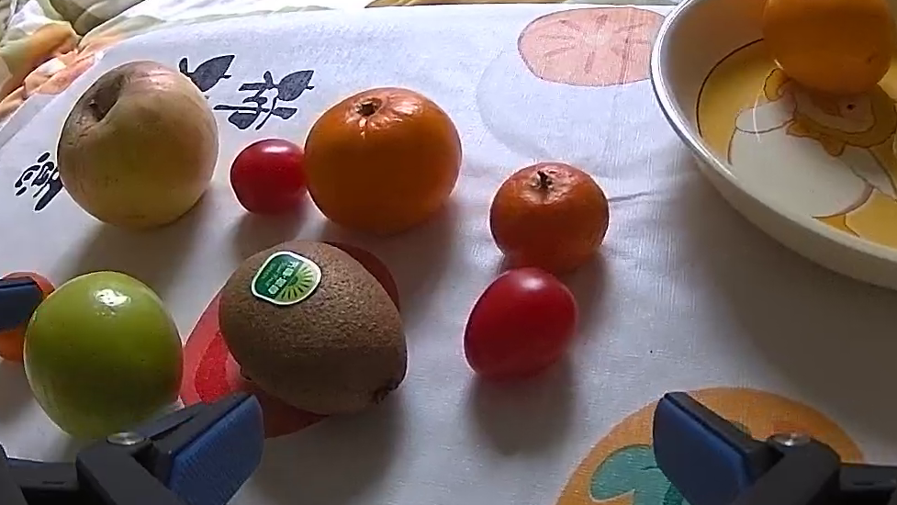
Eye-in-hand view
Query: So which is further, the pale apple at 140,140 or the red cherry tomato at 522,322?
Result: the pale apple
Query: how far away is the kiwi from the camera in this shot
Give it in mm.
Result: ~187 mm
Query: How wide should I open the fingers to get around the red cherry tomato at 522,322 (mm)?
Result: ~29 mm
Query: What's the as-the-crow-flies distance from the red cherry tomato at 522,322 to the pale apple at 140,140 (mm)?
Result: ~164 mm
